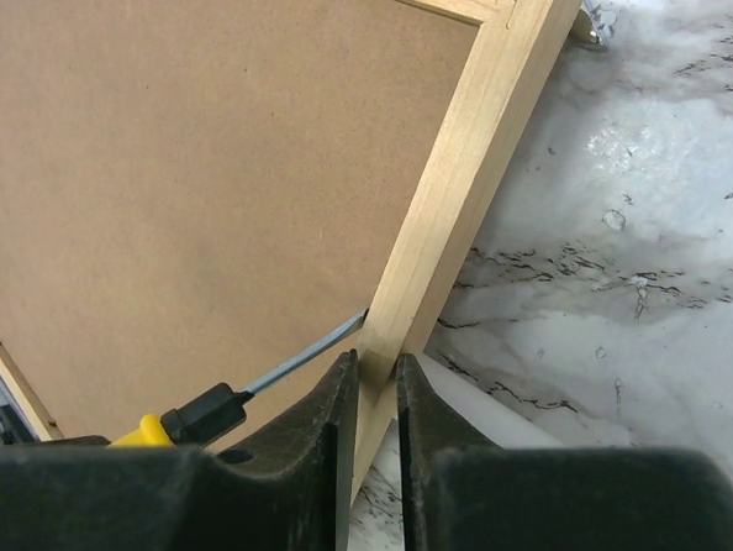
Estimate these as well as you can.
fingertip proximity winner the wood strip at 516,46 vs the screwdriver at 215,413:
screwdriver
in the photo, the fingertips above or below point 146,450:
above
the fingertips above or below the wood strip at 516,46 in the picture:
below
